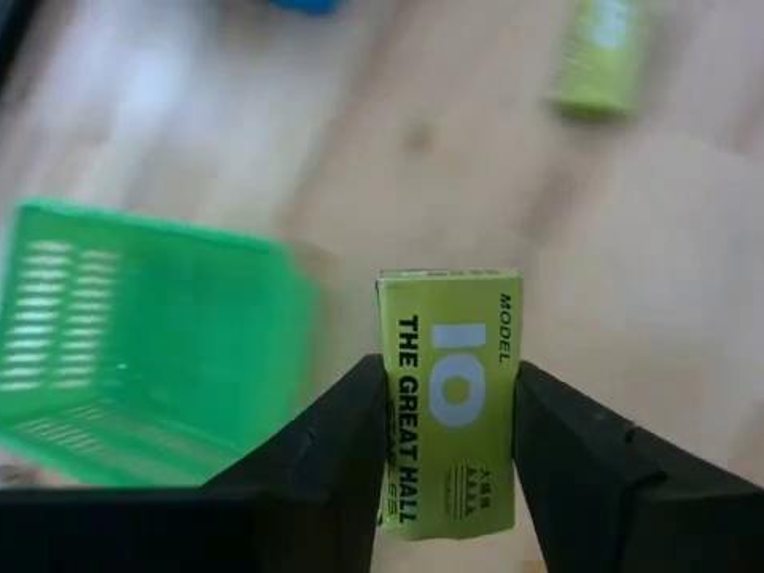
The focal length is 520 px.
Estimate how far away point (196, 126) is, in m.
0.29
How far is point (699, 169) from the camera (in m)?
0.21
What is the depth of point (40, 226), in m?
0.24
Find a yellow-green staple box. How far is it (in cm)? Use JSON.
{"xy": [448, 309], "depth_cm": 9.5}
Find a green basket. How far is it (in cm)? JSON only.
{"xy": [147, 371], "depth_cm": 27.6}
